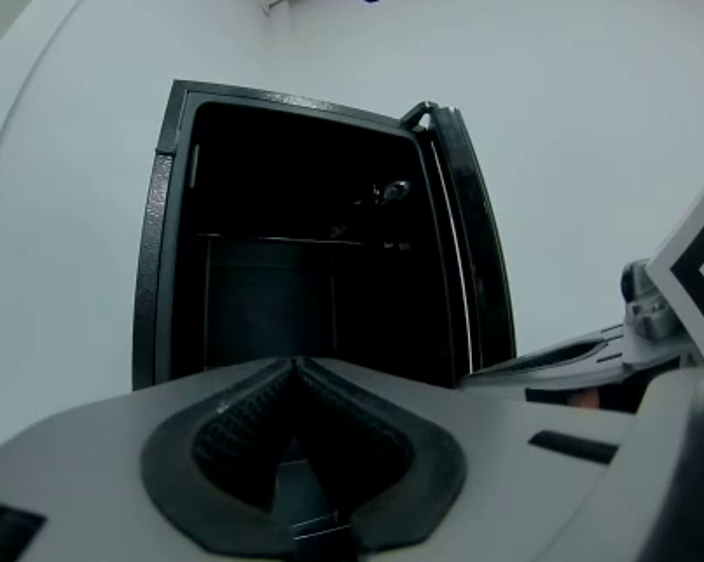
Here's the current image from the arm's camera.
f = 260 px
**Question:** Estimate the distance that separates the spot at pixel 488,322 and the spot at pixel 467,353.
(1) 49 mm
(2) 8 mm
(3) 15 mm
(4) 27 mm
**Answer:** 1

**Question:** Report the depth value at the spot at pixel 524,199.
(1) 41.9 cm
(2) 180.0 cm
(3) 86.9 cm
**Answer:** 3

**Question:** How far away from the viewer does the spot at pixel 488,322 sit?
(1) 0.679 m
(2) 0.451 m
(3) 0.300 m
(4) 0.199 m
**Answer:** 3

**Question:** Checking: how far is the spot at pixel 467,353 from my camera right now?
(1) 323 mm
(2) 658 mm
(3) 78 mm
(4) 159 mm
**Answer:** 1

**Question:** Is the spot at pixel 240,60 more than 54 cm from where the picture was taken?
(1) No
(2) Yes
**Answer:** 2

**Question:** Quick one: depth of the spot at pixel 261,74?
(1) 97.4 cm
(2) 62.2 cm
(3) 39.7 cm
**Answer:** 1

